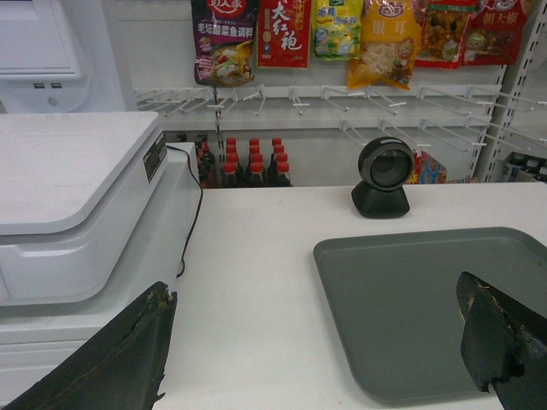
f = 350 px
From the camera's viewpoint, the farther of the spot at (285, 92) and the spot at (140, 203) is the spot at (285, 92).
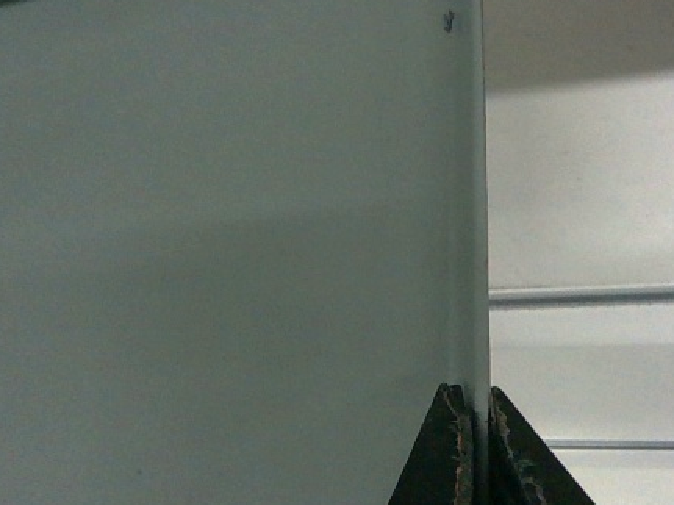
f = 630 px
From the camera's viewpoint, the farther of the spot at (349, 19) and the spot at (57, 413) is the spot at (349, 19).
